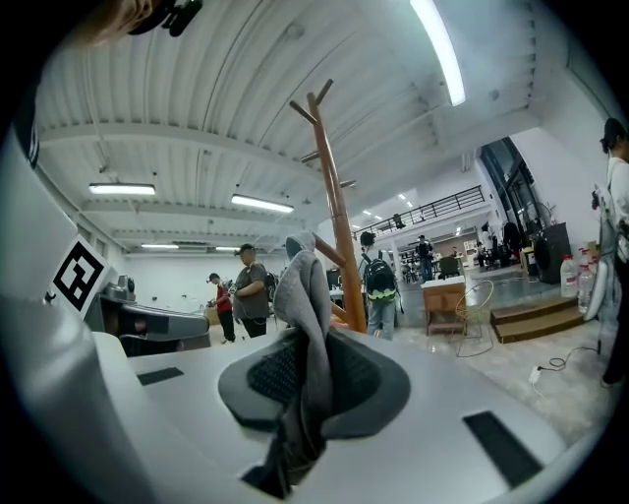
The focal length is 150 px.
- how far away is the spot at pixel (254, 129) from the camera in this shot
[A] 2.7 ft [B] 4.9 ft [C] 1.4 ft
- [B] 4.9 ft
- Estimate how far the spot at pixel (430, 324) lies from the spot at pixel (182, 269) in the physical scene.
[A] 24.4 ft [B] 13.3 ft
- [A] 24.4 ft
- Estimate how far the spot at pixel (453, 260) lies from the spot at pixel (292, 191) in the physical scene.
[A] 29.1 ft [B] 13.7 ft
- [B] 13.7 ft
